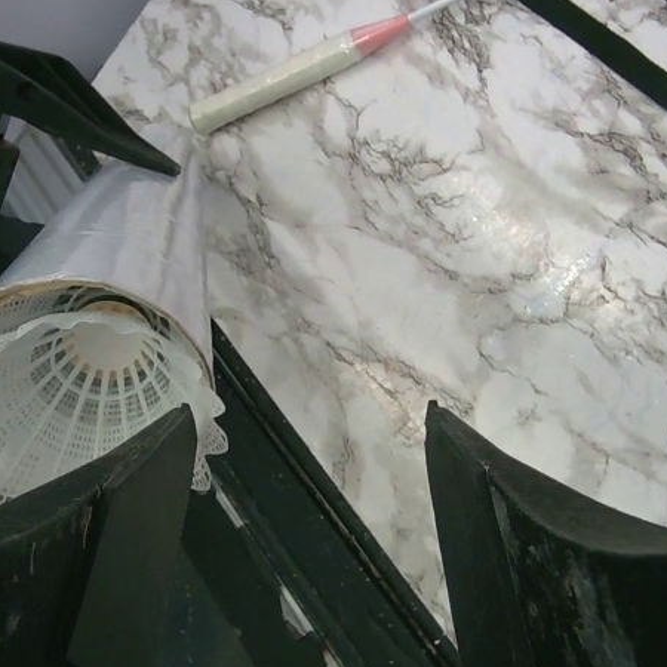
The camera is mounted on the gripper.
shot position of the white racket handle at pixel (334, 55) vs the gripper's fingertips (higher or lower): higher
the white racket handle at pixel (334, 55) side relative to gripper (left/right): right
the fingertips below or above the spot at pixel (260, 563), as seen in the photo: above
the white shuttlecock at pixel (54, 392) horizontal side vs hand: left
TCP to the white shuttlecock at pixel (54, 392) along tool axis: 0.5 inches
